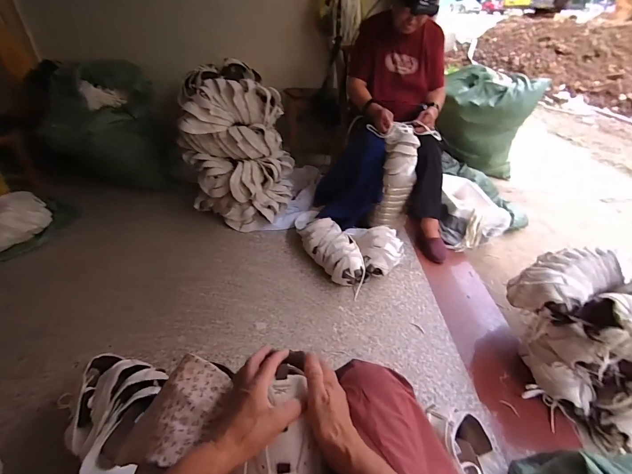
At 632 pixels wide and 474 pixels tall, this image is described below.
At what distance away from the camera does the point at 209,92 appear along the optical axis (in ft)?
4.065

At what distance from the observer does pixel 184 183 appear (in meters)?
1.487

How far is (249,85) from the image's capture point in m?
1.283

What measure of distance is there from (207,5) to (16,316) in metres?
1.844

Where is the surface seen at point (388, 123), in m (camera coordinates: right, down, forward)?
(0.287, -0.445, 1.267)

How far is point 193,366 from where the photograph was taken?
1.524ft

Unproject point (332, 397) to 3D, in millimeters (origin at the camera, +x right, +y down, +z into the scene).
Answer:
(20, 200, 402)

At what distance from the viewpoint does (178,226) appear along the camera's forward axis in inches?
58.00

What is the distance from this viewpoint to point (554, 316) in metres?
0.842

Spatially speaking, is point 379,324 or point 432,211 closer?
point 379,324

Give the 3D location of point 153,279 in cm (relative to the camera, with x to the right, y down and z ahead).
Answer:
(-71.6, 18.7, 141.9)

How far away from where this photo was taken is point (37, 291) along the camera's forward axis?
3.815 feet

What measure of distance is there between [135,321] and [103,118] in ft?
3.144

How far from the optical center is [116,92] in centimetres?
149.1

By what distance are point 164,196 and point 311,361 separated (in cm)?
127.0

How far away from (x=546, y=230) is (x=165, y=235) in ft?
6.110

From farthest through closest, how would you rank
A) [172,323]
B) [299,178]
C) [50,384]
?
[299,178], [172,323], [50,384]

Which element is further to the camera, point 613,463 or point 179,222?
point 179,222

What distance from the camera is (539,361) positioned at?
873mm

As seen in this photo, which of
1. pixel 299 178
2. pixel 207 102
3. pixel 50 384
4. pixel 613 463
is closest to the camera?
pixel 613 463

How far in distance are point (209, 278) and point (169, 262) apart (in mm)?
354

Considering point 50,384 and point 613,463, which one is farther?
point 50,384

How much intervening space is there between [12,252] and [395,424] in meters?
1.379
